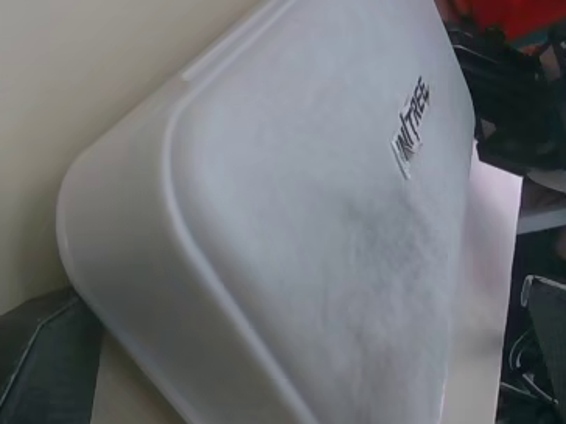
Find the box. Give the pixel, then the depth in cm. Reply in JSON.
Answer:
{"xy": [296, 271], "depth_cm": 8.7}

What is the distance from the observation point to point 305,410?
8.2 cm

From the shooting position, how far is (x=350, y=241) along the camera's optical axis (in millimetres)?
105

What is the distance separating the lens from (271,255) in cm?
8.2

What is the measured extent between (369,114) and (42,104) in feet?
0.210

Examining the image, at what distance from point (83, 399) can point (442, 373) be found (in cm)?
7.4

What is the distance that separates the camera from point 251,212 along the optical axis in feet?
0.269

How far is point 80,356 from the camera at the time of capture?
78 millimetres

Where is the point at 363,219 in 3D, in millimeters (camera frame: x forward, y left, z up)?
(112, -14, -2)

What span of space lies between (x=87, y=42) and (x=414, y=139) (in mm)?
77

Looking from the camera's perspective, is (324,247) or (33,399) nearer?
(33,399)

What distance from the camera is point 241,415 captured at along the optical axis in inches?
3.33

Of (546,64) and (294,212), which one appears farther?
(546,64)

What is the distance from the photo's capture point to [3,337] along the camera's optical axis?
0.220 feet

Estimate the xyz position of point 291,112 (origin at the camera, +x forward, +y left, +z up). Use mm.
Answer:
(101, -1, 16)

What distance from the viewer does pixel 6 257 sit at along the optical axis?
0.088 metres
